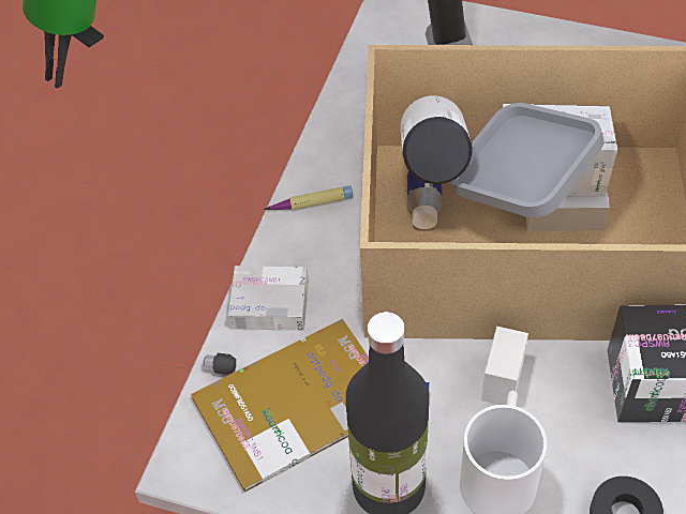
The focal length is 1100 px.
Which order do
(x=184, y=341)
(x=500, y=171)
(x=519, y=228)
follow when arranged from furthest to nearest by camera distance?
(x=184, y=341) > (x=519, y=228) > (x=500, y=171)

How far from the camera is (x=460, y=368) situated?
1227 millimetres

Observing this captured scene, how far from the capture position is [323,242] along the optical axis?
4.398ft

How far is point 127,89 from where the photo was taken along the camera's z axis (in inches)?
107.36

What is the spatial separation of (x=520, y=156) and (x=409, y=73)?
191mm

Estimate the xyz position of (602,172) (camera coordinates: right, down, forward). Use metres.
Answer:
(0.301, -0.097, 1.268)

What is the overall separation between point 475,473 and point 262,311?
12.80 inches

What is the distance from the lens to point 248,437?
1.177 metres

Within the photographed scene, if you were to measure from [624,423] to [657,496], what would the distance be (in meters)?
0.096

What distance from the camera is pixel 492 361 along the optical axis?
1162mm

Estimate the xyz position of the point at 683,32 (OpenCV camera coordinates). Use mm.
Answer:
(863, -570, 2772)

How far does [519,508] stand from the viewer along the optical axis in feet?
3.608

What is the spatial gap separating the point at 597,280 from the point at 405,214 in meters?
0.293

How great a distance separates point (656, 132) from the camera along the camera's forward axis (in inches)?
54.47

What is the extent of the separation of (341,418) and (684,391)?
0.360 metres

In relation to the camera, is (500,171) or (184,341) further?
(184,341)

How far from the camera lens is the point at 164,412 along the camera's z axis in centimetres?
218.4

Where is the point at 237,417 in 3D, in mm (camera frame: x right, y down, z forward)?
(-114, 172, 1192)

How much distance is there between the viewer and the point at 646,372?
1109 millimetres

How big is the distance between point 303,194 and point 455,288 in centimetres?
29.6

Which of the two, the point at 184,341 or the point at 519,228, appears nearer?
the point at 519,228

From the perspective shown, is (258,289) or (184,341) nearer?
(258,289)

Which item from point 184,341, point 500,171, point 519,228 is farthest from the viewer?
point 184,341
